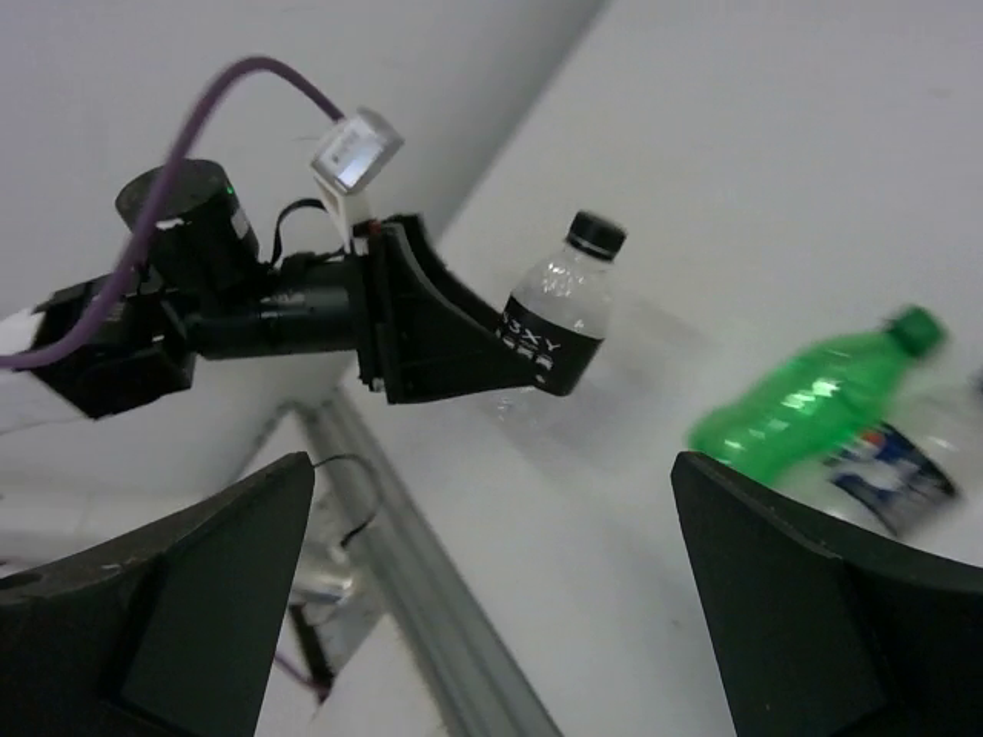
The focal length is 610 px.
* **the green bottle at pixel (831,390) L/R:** right
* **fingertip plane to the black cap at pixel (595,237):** 21 centimeters
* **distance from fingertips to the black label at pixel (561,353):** 22 centimeters
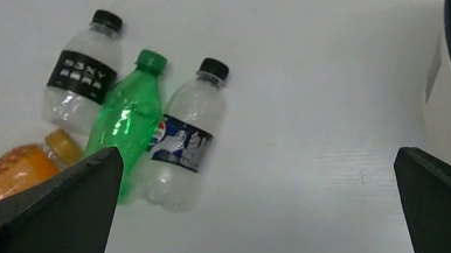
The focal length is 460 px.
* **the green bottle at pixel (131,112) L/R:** left
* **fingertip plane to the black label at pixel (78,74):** 24 centimeters
